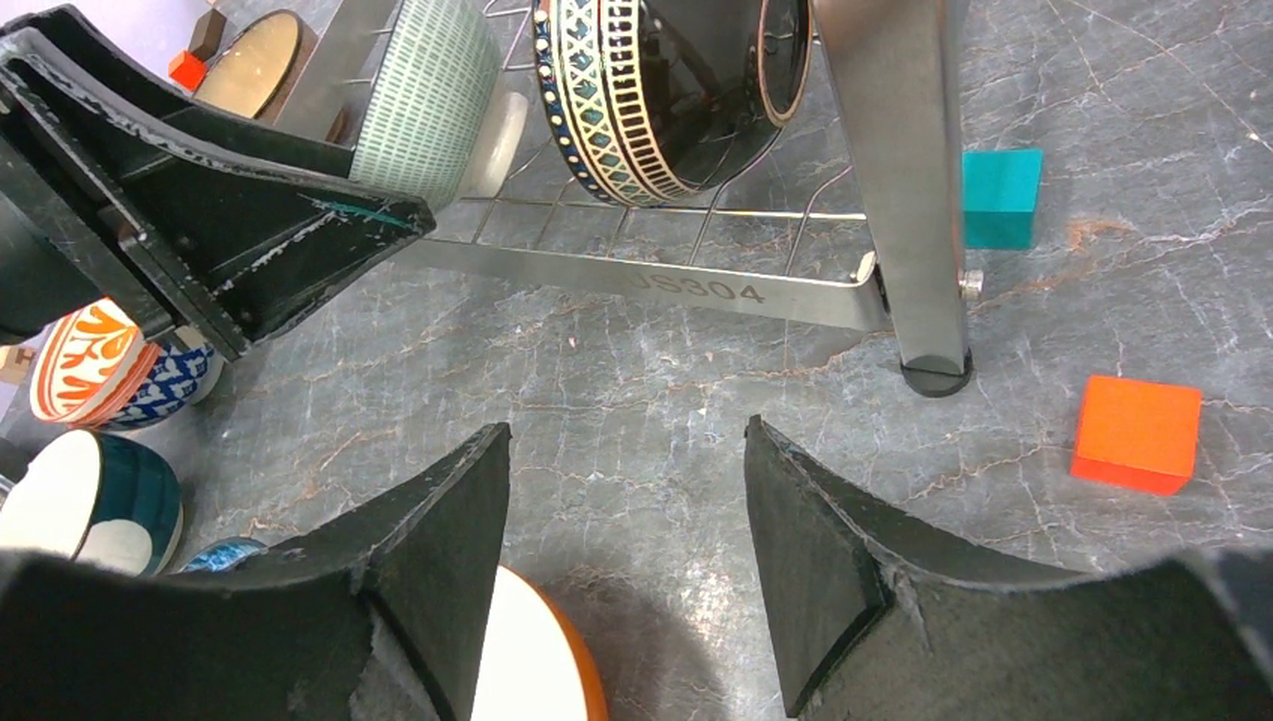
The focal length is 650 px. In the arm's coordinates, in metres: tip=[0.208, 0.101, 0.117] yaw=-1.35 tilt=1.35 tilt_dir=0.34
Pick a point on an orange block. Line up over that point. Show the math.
Orange block: at (1138, 416)
Where the gripper would land: (768, 521)
Error right in the picture ≈ 0.114 m
Error up in the picture ≈ 0.013 m
Picture right, in the arm's axes = (cos(yaw), sin(yaw)) = (cos(-1.35), sin(-1.35)) = (0.219, -0.976)
Picture up, in the arm's axes = (-sin(yaw), cos(yaw)) = (0.976, 0.219)
Move = error right × picture right + error up × picture up = 0.114 × (0.219, -0.976) + 0.013 × (0.976, 0.219) = (0.038, -0.108) m
Target = tip + move = (0.208, 0.101) + (0.038, -0.108) = (0.246, -0.007) m
Distance to move = √(0.038² + (-0.108)²) = 0.114 m
Lined up to begin with (within 0.02 m)? 0.114 ≥ 0.02, so no
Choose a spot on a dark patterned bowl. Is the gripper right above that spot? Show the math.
Dark patterned bowl: at (674, 75)
Where the gripper would land: (768, 521)
Error right in the picture ≈ 0.016 m, after correcting for the viewing angle (in raw pixels, the point is left of the landing spot)
Error up in the picture ≈ 0.107 m
Picture right, in the arm's axes = (cos(yaw), sin(yaw)) = (cos(-1.35), sin(-1.35)) = (0.219, -0.976)
Picture up, in the arm's axes = (-sin(yaw), cos(yaw)) = (0.976, 0.219)
Move = error right × picture right + error up × picture up = 0.016 × (0.219, -0.976) + 0.107 × (0.976, 0.219) = (0.108, 0.008) m
Target = tip + move = (0.208, 0.101) + (0.108, 0.008) = (0.316, 0.109) m
Distance to move = √(0.108² + 0.008²) = 0.108 m
Lined up (within 0.02 m)? 0.108 ≥ 0.02, so no
